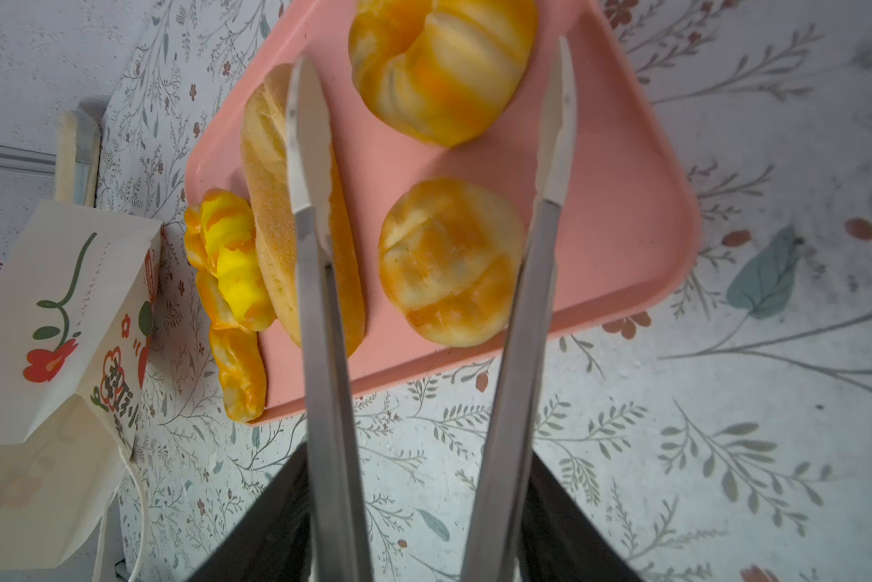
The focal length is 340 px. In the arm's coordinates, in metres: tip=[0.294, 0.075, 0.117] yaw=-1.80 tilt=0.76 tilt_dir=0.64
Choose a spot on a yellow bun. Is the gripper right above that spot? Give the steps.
Yellow bun: pixel (451, 243)
Where the gripper would land: (529, 369)
Gap right in the picture ≈ -0.018 m
Gap up in the picture ≈ 0.060 m
Picture right, in the arm's axes = (cos(yaw), sin(yaw)) = (cos(-1.80), sin(-1.80)) = (-0.227, -0.974)
Picture up, in the arm's axes = (-sin(yaw), cos(yaw)) = (0.974, -0.227)
Move = gap right × picture right + gap up × picture up = -0.018 × (-0.227, -0.974) + 0.060 × (0.974, -0.227) = (0.063, 0.004) m
Goal = tip + move = (0.294, 0.075) + (0.063, 0.004) = (0.357, 0.079) m
Distance to move = √(0.063² + 0.004²) = 0.063 m
Lined up (within 0.02 m)? 0.063 ≥ 0.02, so no
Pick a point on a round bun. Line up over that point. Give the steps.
Round bun: pixel (440, 39)
Where the gripper would land: (529, 369)
Gap right in the picture ≈ -0.020 m
Gap up in the picture ≈ 0.141 m
Picture right, in the arm's axes = (cos(yaw), sin(yaw)) = (cos(-1.80), sin(-1.80)) = (-0.227, -0.974)
Picture up, in the arm's axes = (-sin(yaw), cos(yaw)) = (0.974, -0.227)
Move = gap right × picture right + gap up × picture up = -0.020 × (-0.227, -0.974) + 0.141 × (0.974, -0.227) = (0.142, -0.013) m
Goal = tip + move = (0.294, 0.075) + (0.142, -0.013) = (0.436, 0.062) m
Distance to move = √(0.142² + (-0.013)²) = 0.143 m
Lined up before moving (within 0.02 m)? 0.143 ≥ 0.02, so no
